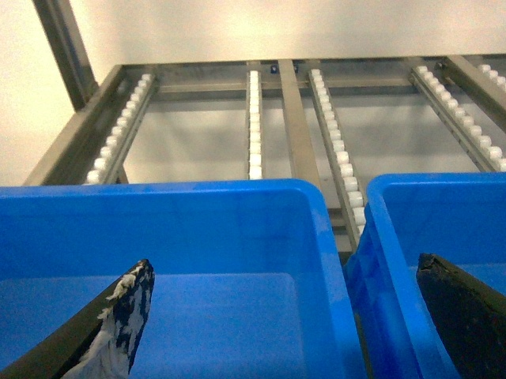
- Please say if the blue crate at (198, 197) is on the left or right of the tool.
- left
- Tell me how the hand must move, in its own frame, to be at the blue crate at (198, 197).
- left 6.9 cm / down 9.0 cm / forward 19.8 cm
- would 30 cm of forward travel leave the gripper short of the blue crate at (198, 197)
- no
